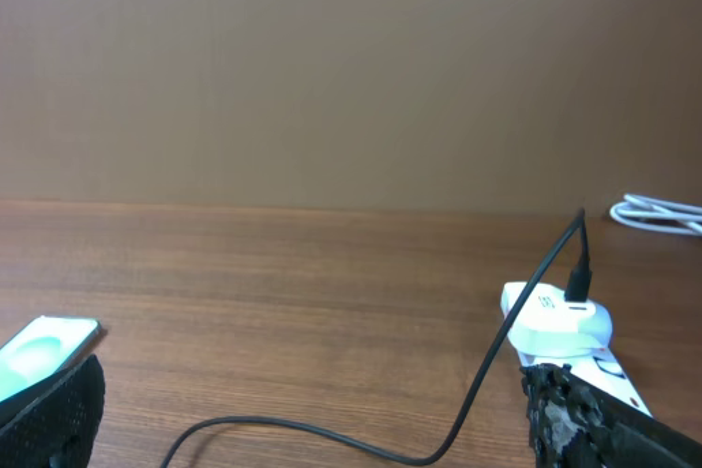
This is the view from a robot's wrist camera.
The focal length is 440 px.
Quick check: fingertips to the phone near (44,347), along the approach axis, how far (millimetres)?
222
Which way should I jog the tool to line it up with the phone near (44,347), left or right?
left
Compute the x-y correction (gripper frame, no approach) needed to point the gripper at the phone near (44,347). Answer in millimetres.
left 234 and down 182
